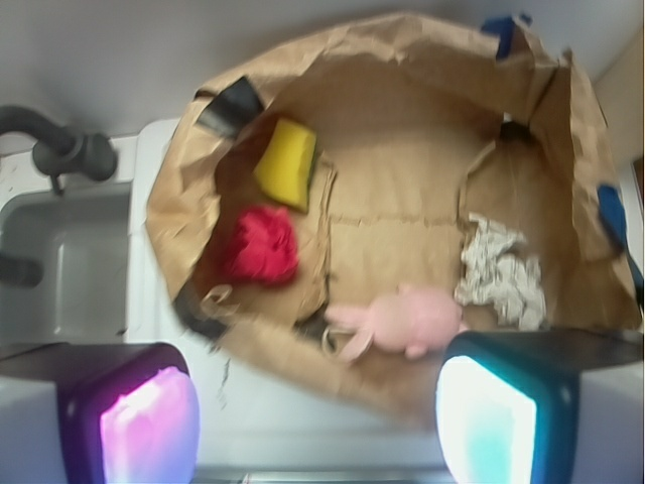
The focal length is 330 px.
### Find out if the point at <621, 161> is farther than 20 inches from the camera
no

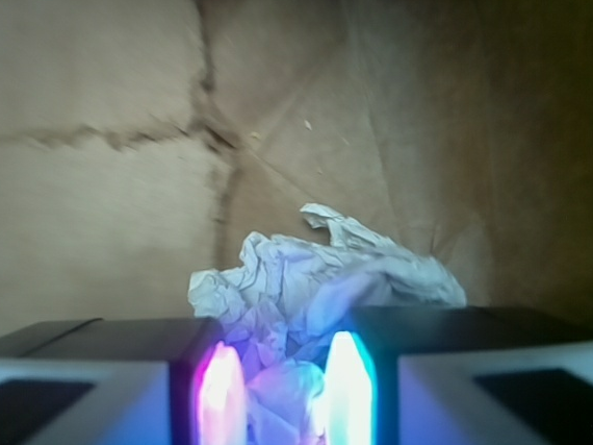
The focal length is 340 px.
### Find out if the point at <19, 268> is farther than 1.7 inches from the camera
yes

